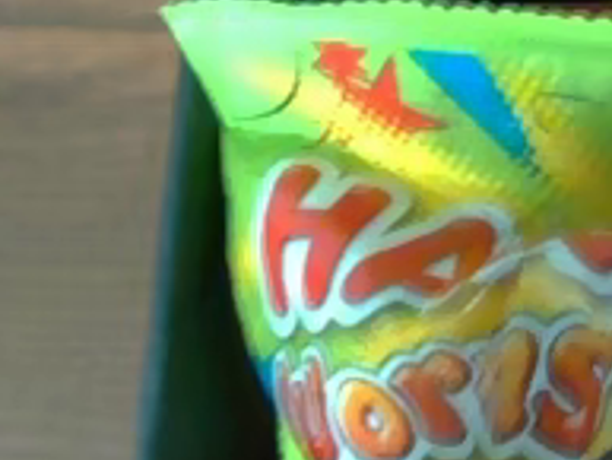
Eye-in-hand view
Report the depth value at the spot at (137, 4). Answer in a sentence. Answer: From where the picture was taken, the spot at (137, 4) is about 24.5 cm away.
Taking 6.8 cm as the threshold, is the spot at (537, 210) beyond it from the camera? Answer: yes
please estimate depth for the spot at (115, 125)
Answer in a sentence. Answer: The spot at (115, 125) lies at roughly 24.5 cm from the camera.
